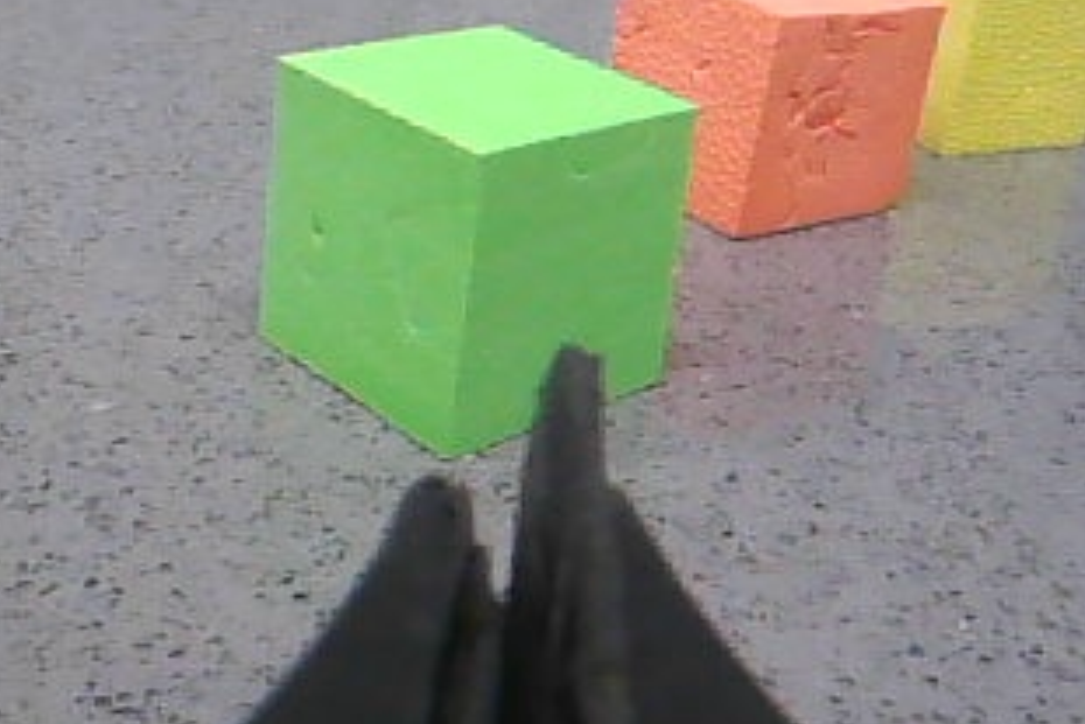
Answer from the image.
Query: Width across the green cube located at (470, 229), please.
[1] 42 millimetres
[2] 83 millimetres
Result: 2
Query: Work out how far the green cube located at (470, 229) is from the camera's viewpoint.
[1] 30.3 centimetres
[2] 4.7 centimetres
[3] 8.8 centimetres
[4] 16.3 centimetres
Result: 1
